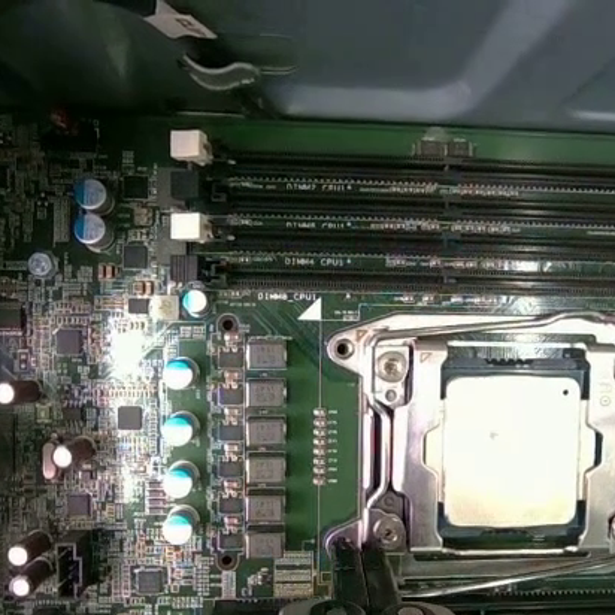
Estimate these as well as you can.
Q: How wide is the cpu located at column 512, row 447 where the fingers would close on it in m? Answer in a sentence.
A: A grasp on the cpu located at column 512, row 447 requires a jaw opening of about 0.04 metres.
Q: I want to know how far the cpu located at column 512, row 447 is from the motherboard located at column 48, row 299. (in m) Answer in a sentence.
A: The cpu located at column 512, row 447 and the motherboard located at column 48, row 299 sit about 0.14 metres from each other.
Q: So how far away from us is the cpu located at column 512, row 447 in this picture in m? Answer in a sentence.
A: Along the camera's viewing axis, the cpu located at column 512, row 447 is 0.17 metres out.
